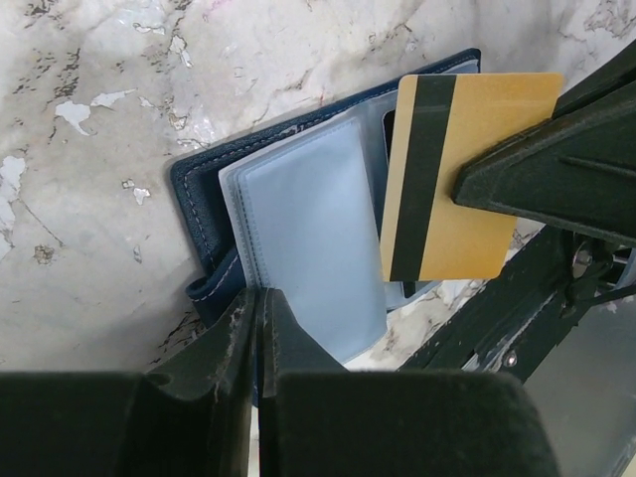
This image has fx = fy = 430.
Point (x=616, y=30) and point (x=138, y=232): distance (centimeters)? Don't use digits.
Thirty-three centimetres
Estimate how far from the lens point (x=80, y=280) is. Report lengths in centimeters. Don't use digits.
Twelve centimetres
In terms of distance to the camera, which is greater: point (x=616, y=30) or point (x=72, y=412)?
Point (x=616, y=30)
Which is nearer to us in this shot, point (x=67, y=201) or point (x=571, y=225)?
Point (x=67, y=201)
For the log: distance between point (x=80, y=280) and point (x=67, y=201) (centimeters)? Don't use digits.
Two centimetres
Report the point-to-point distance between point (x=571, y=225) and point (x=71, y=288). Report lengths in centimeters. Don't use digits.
Seventeen centimetres
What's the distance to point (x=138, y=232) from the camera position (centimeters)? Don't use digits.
Thirteen centimetres
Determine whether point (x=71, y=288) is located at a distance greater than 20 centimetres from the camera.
No
